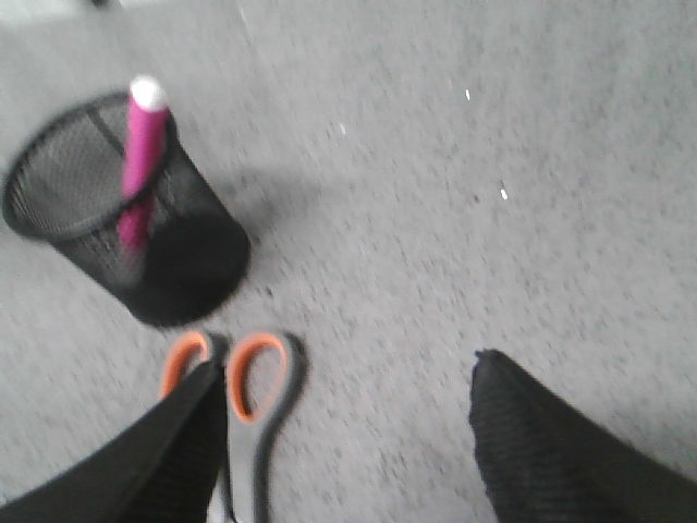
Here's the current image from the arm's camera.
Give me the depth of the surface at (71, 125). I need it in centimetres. 27.2 cm
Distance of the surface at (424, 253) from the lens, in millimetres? 292 mm
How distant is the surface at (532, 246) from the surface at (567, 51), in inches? 6.2 in
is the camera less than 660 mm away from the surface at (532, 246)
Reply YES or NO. YES
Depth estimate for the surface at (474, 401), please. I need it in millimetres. 113 mm
